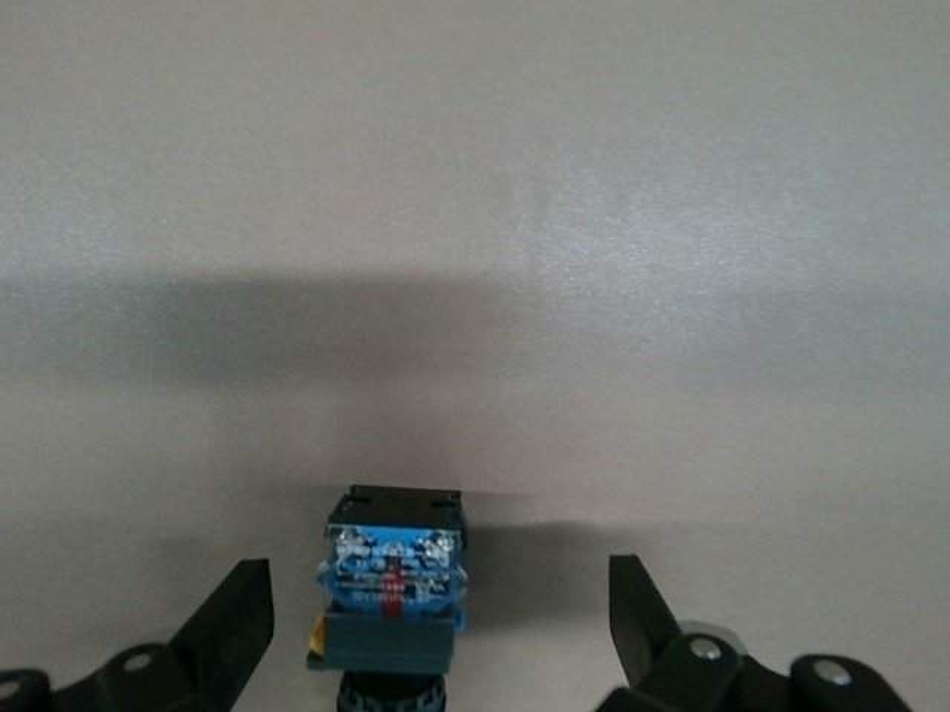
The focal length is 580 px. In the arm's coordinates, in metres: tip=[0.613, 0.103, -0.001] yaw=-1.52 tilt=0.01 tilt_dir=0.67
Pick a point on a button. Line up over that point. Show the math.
Button: pixel (389, 586)
Where the gripper would land: (440, 567)
Error right in the picture ≈ -0.011 m
Error up in the picture ≈ 0.008 m (measured in the arm's xy plane; from this camera angle, the point appears below the landing spot)
Picture right, in the arm's axes = (cos(yaw), sin(yaw)) = (cos(-1.52), sin(-1.52)) = (0.051, -0.999)
Picture up, in the arm's axes = (-sin(yaw), cos(yaw)) = (0.999, 0.051)
Move = error right · picture right + error up · picture up = -0.011 · (0.051, -0.999) + 0.008 · (0.999, 0.051) = (0.007, 0.011) m
Target = tip + move = (0.613, 0.103) + (0.007, 0.011) = (0.620, 0.114) m
Distance to move = √(0.007² + 0.011²) = 0.013 m
Lined up before the move (within 0.02 m)? 0.013 < 0.02, so yes
